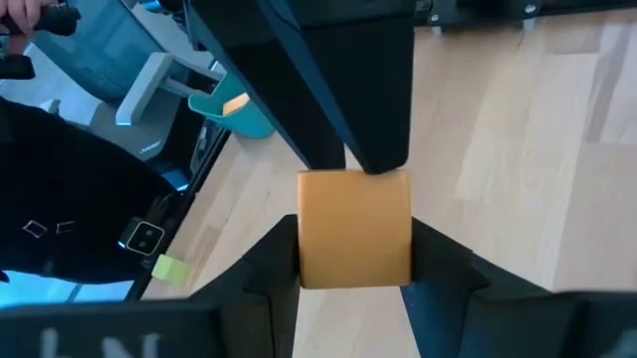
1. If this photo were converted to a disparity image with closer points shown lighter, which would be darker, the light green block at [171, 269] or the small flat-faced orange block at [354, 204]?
the light green block
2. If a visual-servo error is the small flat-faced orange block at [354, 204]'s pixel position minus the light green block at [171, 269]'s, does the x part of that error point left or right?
right
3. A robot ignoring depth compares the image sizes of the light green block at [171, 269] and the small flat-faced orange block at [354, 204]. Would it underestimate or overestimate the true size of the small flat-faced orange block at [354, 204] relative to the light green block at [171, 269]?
overestimate
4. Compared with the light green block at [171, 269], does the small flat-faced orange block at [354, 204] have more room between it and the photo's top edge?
no
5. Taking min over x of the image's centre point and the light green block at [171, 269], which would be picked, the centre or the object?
the object
